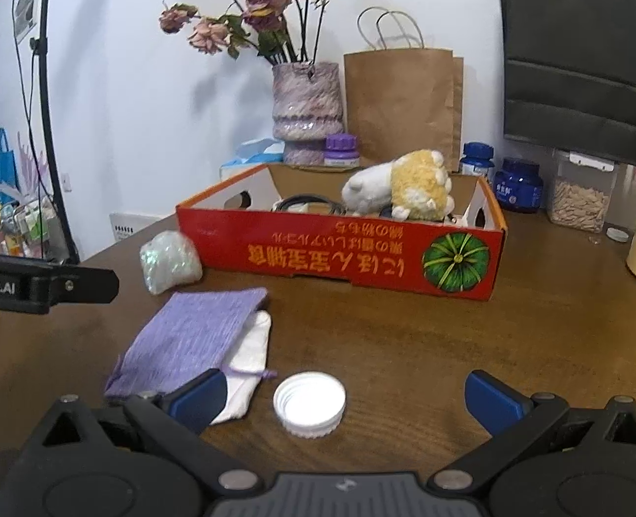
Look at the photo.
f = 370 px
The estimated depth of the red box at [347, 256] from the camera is 33 centimeters.
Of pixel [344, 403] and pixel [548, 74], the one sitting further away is pixel [548, 74].
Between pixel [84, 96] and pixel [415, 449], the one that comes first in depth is pixel [415, 449].
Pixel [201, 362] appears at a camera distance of 23 centimeters.
